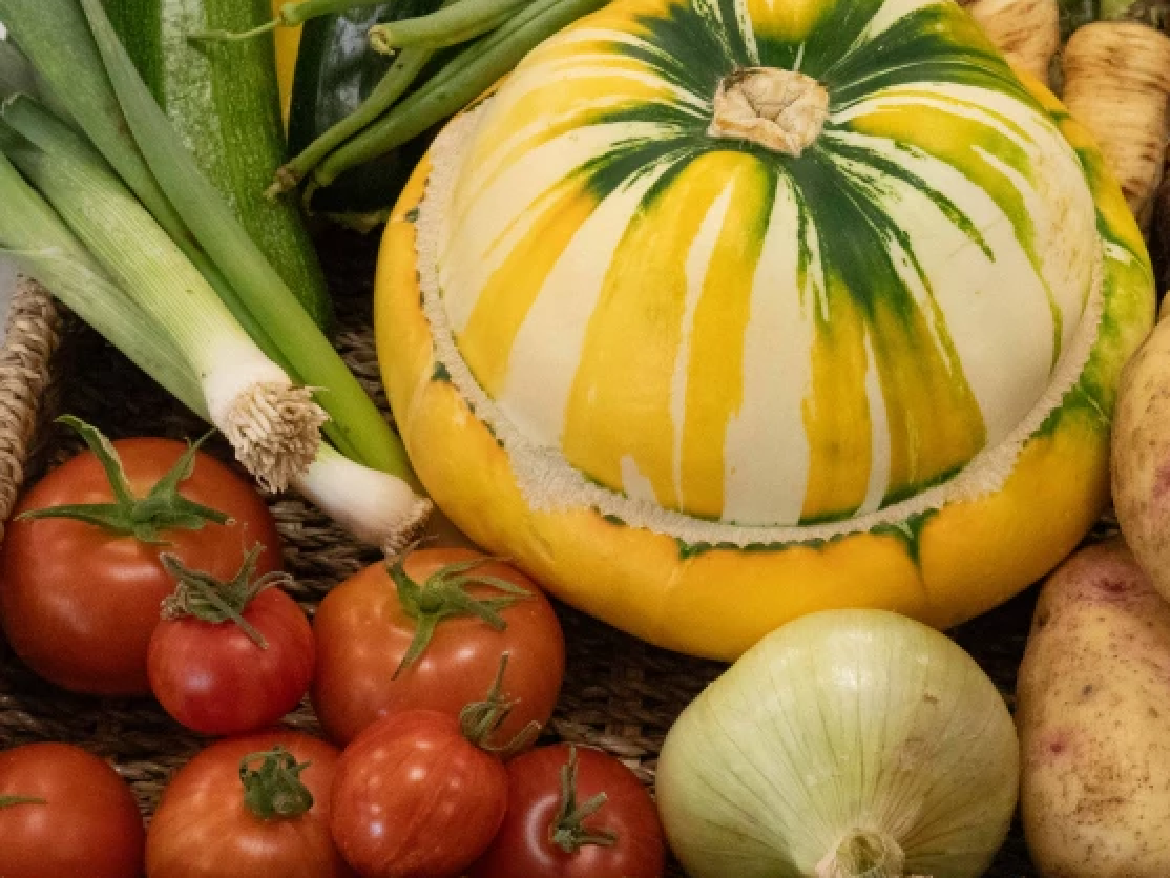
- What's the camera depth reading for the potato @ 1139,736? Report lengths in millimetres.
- ~614 mm.
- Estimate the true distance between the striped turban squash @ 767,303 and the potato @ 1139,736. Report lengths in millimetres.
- ~155 mm.
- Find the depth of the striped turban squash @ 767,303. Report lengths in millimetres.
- ~625 mm.
